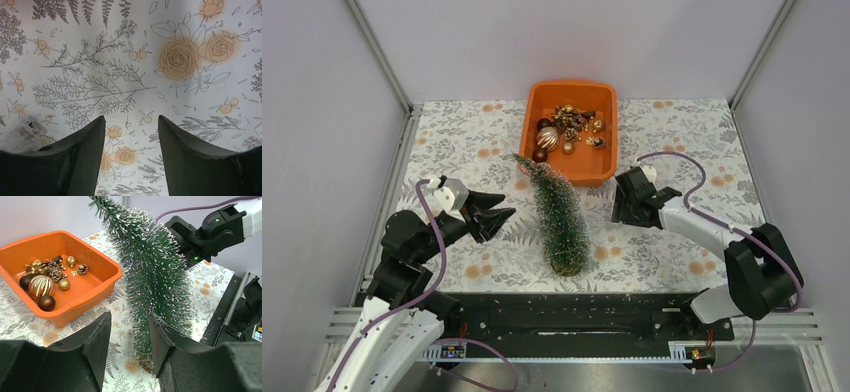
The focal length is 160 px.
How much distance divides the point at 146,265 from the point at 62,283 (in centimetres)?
44.4

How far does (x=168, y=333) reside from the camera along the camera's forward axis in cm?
9.3

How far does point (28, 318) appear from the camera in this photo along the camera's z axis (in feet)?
1.565

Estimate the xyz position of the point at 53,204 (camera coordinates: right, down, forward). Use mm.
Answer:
(-308, -359, 622)

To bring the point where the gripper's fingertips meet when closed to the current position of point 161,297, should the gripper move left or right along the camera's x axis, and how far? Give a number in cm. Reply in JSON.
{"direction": "right", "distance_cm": 4.0}

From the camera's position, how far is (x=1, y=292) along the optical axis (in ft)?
1.765

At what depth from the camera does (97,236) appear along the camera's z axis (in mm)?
855

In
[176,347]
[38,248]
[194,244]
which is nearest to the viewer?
[176,347]

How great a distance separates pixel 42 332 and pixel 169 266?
42.7 centimetres

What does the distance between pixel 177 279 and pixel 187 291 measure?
0.105ft

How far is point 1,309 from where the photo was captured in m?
0.490

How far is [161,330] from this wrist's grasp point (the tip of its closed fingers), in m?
0.055

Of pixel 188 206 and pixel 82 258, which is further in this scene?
pixel 188 206

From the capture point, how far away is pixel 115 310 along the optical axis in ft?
1.733

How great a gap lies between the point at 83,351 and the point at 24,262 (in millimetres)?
664

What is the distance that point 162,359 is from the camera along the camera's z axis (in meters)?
0.093

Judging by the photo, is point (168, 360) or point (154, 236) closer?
point (168, 360)

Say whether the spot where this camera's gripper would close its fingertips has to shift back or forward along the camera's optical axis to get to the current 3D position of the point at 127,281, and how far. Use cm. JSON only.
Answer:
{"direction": "forward", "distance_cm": 5.6}

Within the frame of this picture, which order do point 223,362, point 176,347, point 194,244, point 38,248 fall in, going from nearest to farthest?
point 223,362 < point 176,347 < point 194,244 < point 38,248

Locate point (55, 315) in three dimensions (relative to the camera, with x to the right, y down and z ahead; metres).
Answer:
(-0.178, 0.046, 0.369)

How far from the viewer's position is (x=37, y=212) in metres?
0.590

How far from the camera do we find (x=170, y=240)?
172mm

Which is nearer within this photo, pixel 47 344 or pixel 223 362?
pixel 223 362

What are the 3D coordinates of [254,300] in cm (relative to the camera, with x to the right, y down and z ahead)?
(34.9, 1.5, 44.7)

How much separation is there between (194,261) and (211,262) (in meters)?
0.483

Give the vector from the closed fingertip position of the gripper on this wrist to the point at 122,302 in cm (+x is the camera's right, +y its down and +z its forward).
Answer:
(-2.8, 0.4, 40.4)

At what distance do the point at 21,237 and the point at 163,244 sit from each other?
0.637m
